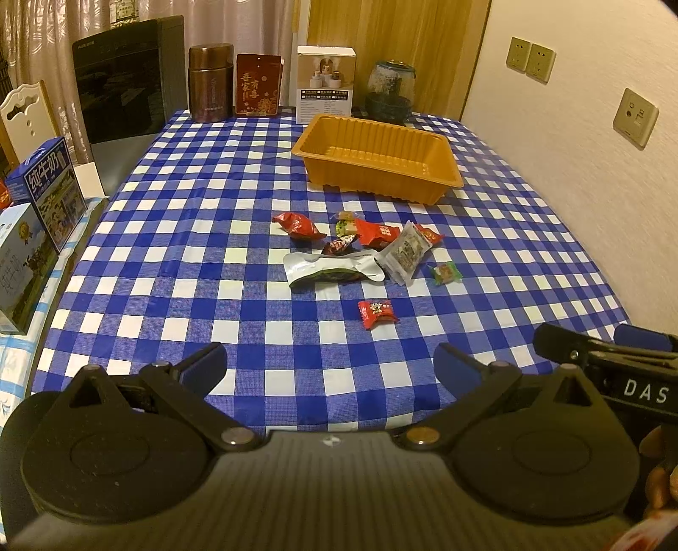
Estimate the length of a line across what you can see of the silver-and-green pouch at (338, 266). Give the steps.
Actual size ≈ 11.1 cm
Endpoints: (284, 270), (378, 264)
Size in the image = sqrt((378 - 284)^2 + (270 - 264)^2) = 94 px
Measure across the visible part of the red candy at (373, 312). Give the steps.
Actual size ≈ 3.6 cm
Endpoints: (360, 317), (392, 307)
Size in the image = sqrt((392 - 360)^2 + (317 - 307)^2) = 34 px
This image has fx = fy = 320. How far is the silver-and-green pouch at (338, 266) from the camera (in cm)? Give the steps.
Distance = focal length * actual size / size in the image = 320 * 11.1 / 94 = 37.8 cm
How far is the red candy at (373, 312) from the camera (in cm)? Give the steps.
Distance = focal length * actual size / size in the image = 320 * 3.6 / 34 = 33.9 cm
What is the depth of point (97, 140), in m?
0.796
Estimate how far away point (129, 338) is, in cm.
27.9
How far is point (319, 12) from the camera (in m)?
0.613
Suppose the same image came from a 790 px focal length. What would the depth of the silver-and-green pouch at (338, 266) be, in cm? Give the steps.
Distance = focal length * actual size / size in the image = 790 * 11.1 / 94 = 93.3 cm
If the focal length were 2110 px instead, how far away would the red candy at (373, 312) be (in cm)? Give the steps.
Distance = focal length * actual size / size in the image = 2110 * 3.6 / 34 = 223.4 cm
